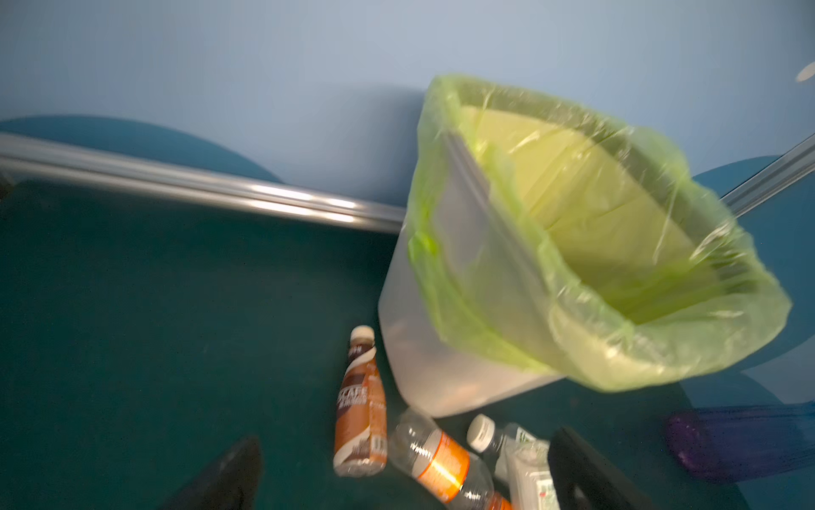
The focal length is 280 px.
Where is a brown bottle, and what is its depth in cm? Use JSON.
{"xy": [361, 440], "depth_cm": 29.3}
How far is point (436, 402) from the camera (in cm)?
32.9
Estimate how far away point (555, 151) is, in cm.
30.9
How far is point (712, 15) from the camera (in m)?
0.311
